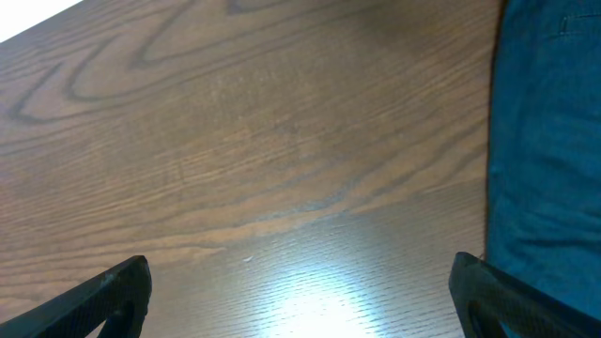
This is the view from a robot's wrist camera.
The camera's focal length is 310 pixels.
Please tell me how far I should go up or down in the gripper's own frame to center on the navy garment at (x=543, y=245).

It's 9.9 centimetres down.

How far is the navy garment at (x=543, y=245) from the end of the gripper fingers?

The gap is 27.3 centimetres.

